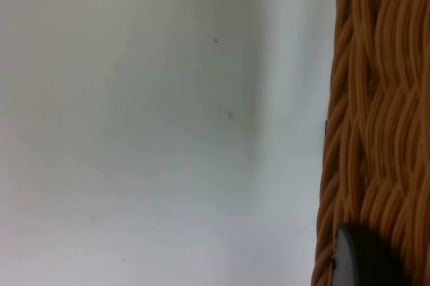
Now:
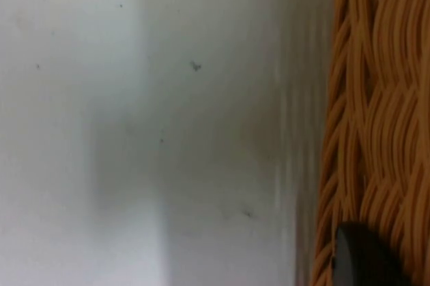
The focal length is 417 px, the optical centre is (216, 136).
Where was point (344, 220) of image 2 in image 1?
on the gripper
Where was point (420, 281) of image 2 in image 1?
on the gripper
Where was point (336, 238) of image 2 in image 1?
on the gripper
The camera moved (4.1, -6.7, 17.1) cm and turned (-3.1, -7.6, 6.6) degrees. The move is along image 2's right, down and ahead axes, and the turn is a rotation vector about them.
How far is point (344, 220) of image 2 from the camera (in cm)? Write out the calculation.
In image 1: it moves with the camera, so can't triangulate
Estimated depth ≈ 13.0 cm
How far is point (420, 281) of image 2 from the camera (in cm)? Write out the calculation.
In image 1: it moves with the camera, so can't triangulate
Estimated depth ≈ 10.4 cm
